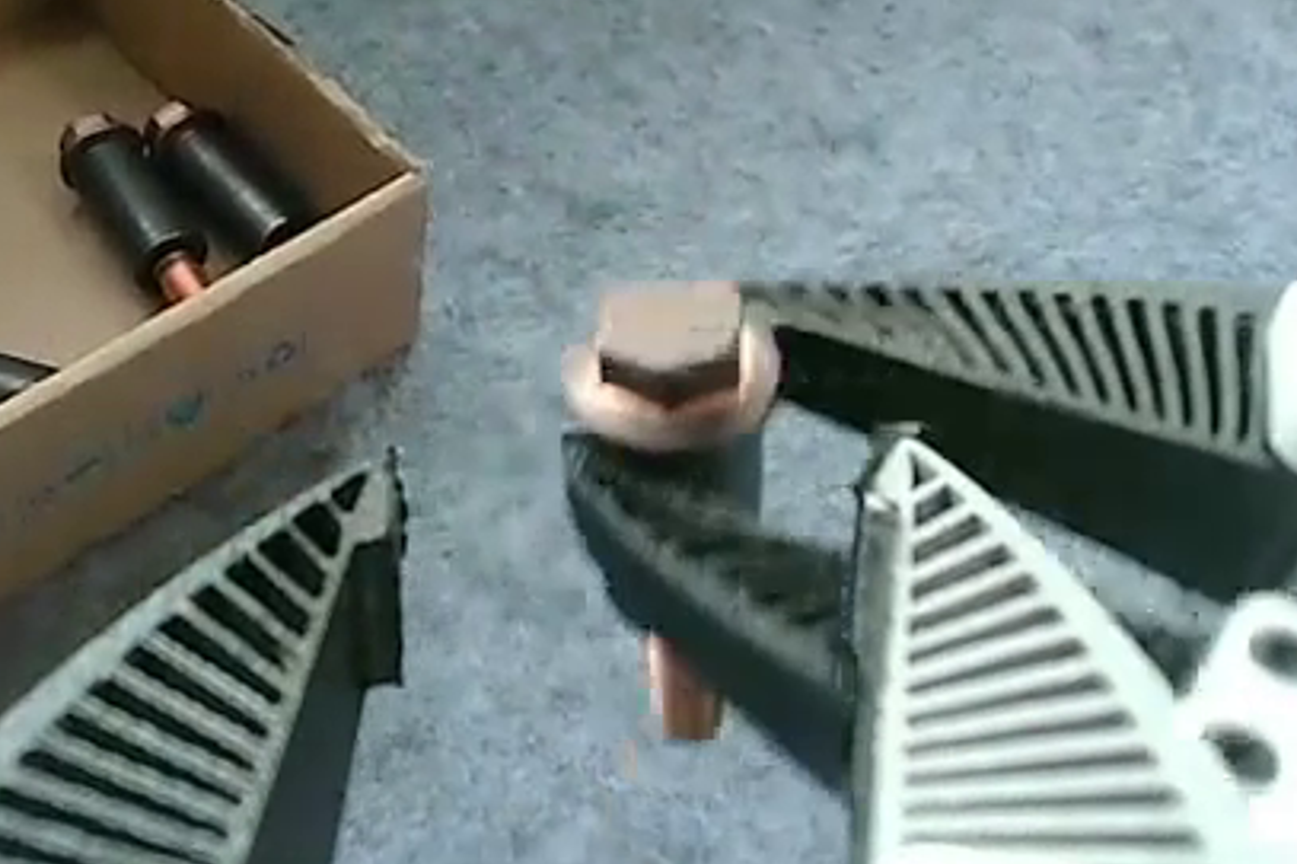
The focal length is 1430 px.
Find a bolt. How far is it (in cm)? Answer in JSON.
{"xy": [664, 336], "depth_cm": 14.3}
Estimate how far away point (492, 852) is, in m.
0.258
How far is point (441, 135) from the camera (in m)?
0.373
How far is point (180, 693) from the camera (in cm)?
9.9
